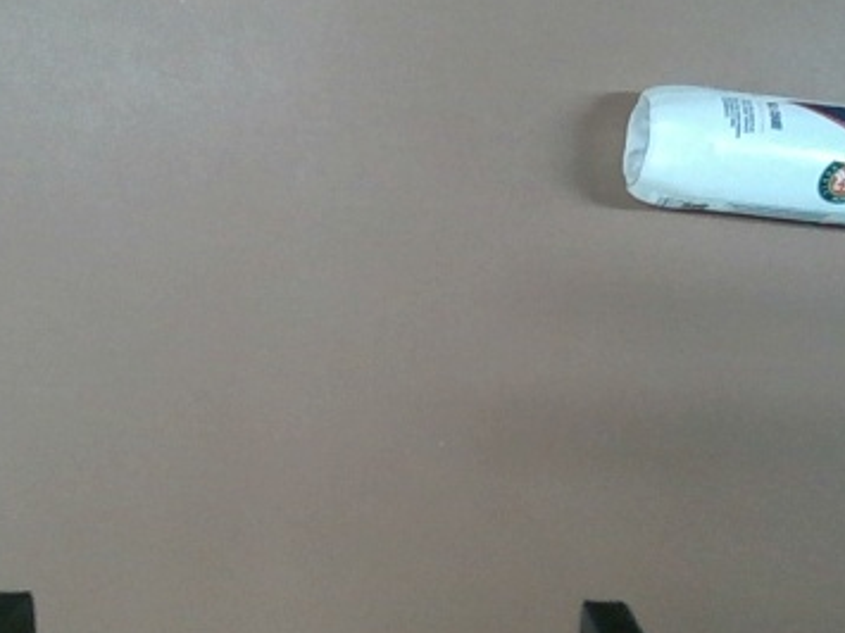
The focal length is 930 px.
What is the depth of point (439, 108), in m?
0.614
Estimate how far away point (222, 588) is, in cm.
67.3
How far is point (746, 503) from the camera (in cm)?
65.0
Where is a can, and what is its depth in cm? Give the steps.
Pixel: (705, 151)
Edge pixels: (812, 222), (825, 102)
Size in pixels = sqrt((825 - 812)^2 + (222 - 102)^2) = 121 px
Actual size ≈ 7.3 cm
Depth = focal length * actual size / size in pixels = 930 * 7.3 / 121 = 56.1 cm
